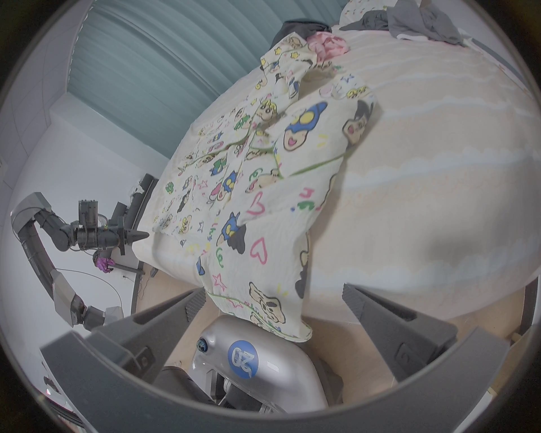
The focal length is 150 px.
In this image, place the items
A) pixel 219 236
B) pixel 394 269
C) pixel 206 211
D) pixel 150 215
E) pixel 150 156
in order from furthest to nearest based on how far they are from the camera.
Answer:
1. pixel 150 156
2. pixel 150 215
3. pixel 206 211
4. pixel 219 236
5. pixel 394 269

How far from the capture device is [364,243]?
90 millimetres

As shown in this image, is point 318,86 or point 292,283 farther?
point 318,86

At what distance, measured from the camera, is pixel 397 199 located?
0.276 feet

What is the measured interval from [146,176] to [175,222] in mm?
2577

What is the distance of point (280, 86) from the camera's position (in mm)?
232

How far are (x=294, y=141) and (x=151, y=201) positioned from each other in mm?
1039

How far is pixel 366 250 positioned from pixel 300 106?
22.5 cm

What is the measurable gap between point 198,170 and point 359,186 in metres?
0.313

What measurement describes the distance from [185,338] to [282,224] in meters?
1.207

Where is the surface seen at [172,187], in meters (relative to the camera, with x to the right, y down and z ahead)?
(-0.332, -0.098, 0.432)

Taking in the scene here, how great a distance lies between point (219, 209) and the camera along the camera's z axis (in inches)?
7.99

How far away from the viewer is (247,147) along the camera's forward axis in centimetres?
22.3

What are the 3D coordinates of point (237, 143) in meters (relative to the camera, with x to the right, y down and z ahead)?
(-0.063, -0.140, 0.261)

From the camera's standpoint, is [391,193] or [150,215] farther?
[150,215]

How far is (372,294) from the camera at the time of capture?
0.065 meters

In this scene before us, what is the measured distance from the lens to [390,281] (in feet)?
0.242

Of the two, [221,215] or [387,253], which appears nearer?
[387,253]

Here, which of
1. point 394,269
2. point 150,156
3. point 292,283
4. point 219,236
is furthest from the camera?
point 150,156

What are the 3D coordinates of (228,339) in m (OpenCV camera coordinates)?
(-0.111, 0.321, 0.303)

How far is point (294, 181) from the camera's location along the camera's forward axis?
0.111 meters

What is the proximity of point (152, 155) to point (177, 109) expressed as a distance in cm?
110.1

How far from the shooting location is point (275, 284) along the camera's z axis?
0.120 meters
